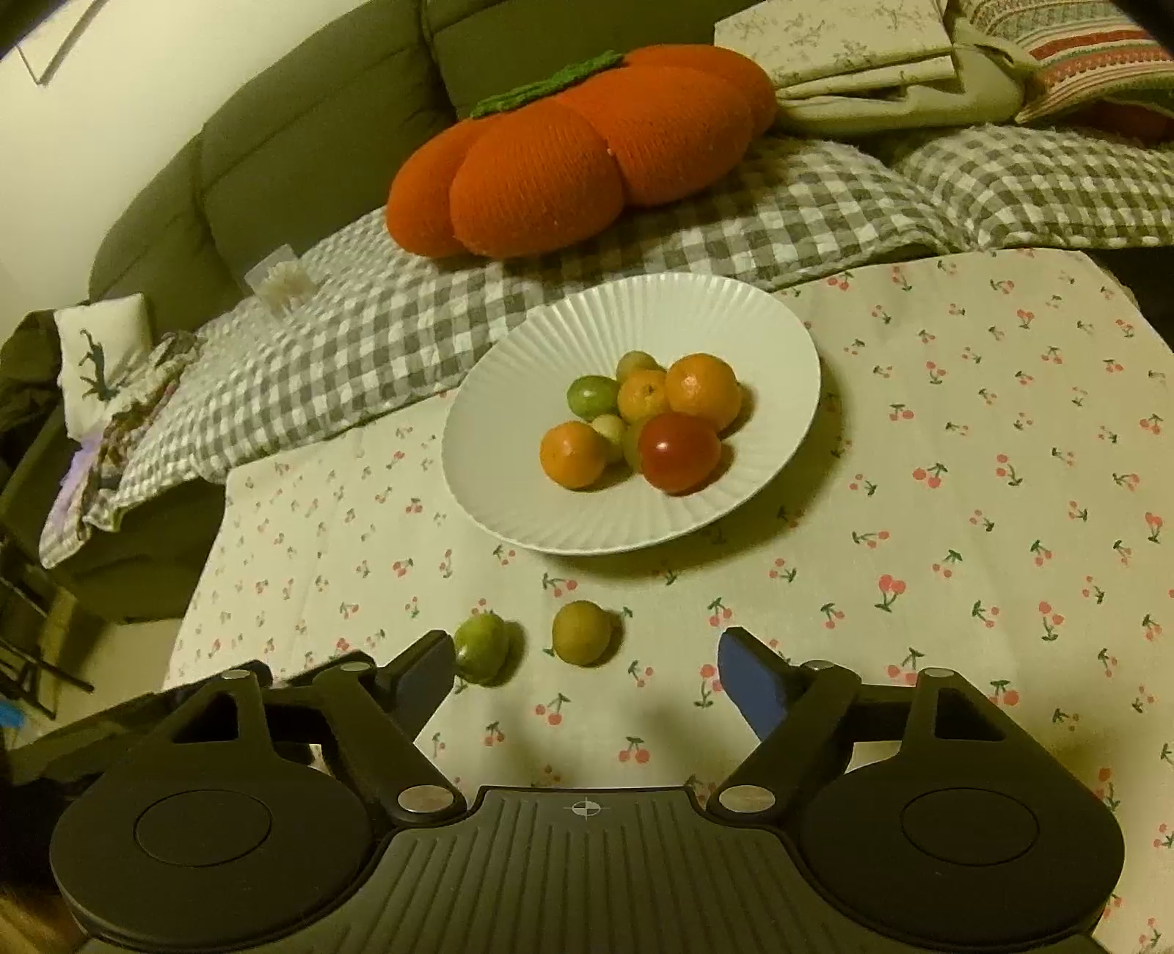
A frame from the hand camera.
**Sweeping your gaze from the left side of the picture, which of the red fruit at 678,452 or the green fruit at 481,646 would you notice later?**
the red fruit

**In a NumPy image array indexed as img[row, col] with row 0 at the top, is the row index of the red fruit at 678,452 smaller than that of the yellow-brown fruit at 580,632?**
yes

